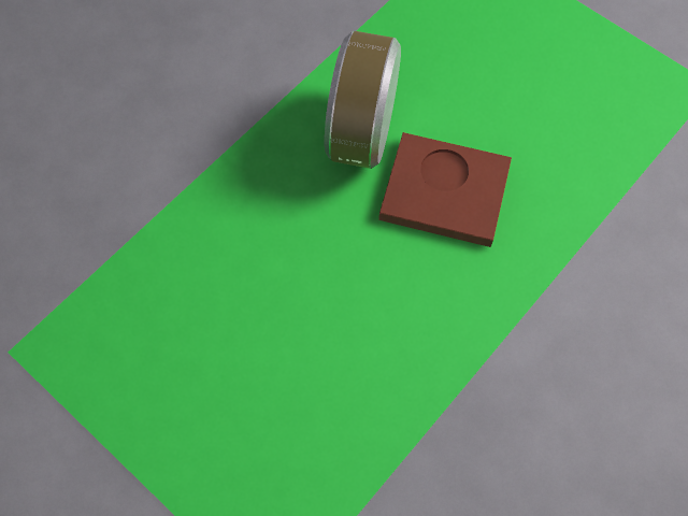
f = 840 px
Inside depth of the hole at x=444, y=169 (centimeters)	0.3 centimetres
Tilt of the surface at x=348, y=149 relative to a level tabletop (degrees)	83 deg
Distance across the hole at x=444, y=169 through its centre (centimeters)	3.2 centimetres
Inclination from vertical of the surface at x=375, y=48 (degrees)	75 deg
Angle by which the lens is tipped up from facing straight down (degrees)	24 deg
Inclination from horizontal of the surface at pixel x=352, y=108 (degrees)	42 deg
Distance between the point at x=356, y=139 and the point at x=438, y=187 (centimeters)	7.5 centimetres
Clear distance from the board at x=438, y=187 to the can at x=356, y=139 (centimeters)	0.9 centimetres
